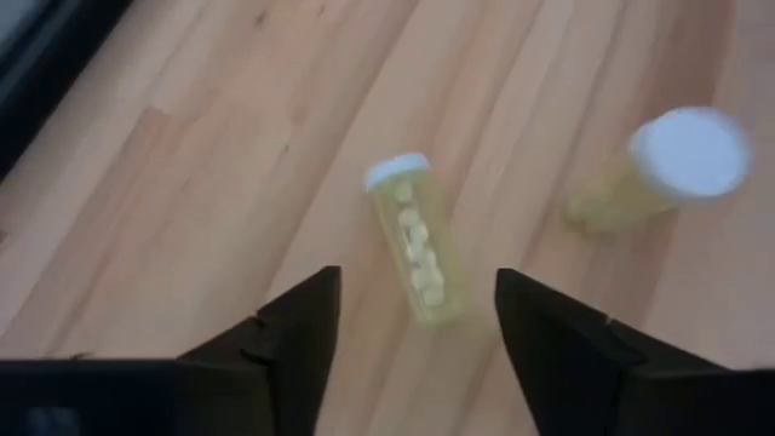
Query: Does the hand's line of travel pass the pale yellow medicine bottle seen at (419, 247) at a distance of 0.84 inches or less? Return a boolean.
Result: True
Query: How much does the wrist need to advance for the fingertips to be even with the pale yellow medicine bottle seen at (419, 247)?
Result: Approx. 1.9 inches.
